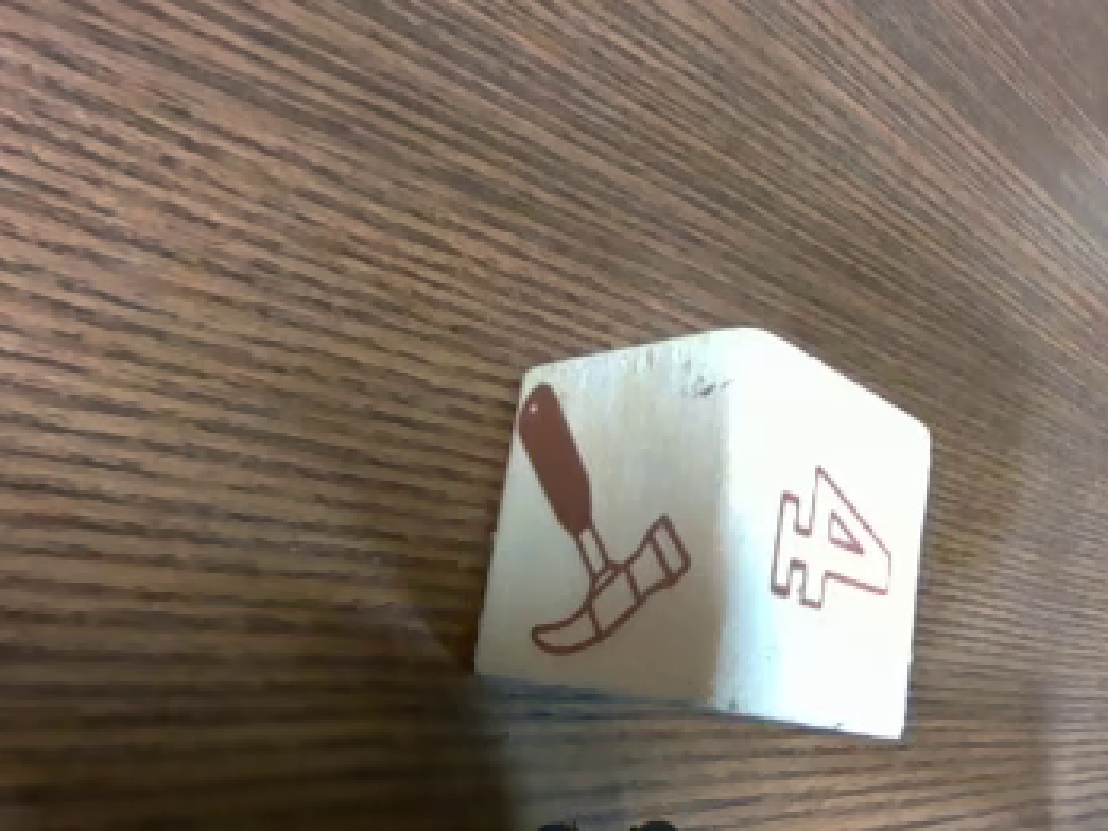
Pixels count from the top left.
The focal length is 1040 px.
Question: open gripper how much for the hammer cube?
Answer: 3.9cm.

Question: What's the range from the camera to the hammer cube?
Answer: 7.9cm.

